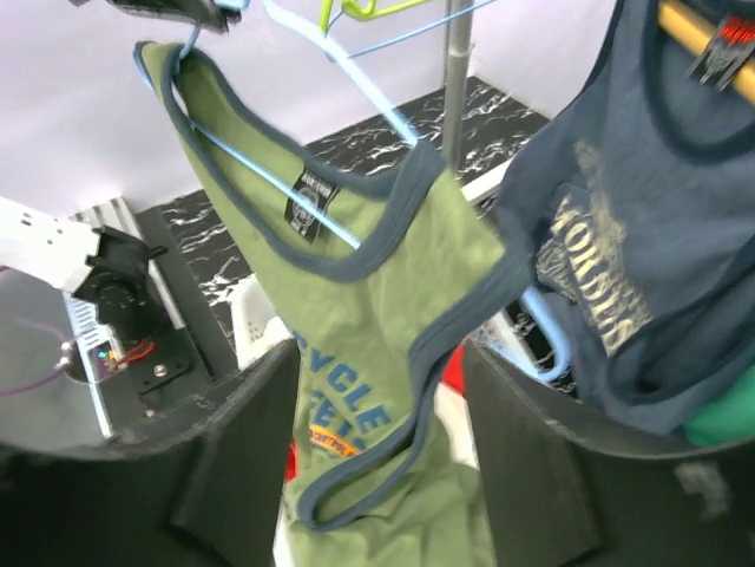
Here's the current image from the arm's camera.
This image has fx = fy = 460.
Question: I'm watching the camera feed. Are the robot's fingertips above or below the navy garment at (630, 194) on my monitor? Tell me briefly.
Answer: In the image, the robot's fingertips are below the navy garment at (630, 194).

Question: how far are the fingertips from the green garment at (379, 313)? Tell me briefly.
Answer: 5.3 in, roughly.

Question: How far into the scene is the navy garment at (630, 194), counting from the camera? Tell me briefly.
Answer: Estimated at 17.4 in.

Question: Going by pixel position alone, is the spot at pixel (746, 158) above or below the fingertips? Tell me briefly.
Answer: The spot at pixel (746, 158) appears above the fingertips in the picture.

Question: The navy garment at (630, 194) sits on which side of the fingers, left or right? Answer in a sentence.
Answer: Pretty sure it's right.

